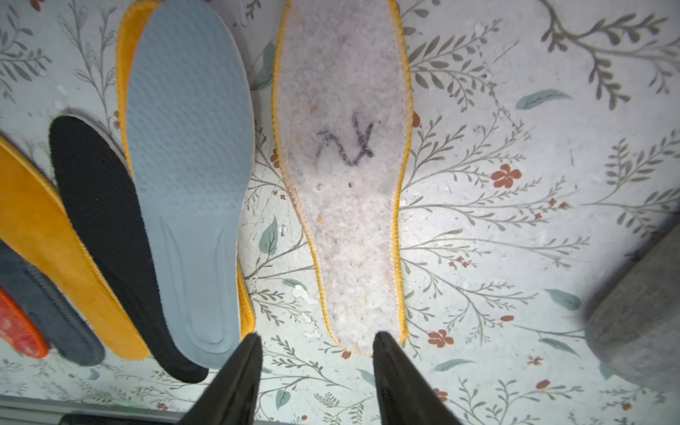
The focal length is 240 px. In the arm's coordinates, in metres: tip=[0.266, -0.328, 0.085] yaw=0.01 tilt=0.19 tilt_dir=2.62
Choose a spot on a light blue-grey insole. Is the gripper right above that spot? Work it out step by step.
Light blue-grey insole: at (190, 107)
Spot straight below the gripper: (341, 247)
Gap right in the picture ≈ -0.091 m
Gap up in the picture ≈ 0.084 m
Picture right, in the arm's axes = (cos(yaw), sin(yaw)) = (cos(0.01), sin(0.01)) = (1.000, 0.010)
Picture up, in the arm's axes = (-sin(yaw), cos(yaw)) = (-0.010, 1.000)
Move = gap right × picture right + gap up × picture up = -0.091 × (1.000, 0.010) + 0.084 × (-0.010, 1.000) = (-0.092, 0.083) m
Goal = tip + move = (0.266, -0.328) + (-0.092, 0.083) = (0.174, -0.245) m
Distance to move = √((-0.092)² + 0.083²) = 0.124 m
Lined up (within 0.02 m)? 0.124 ≥ 0.02, so no
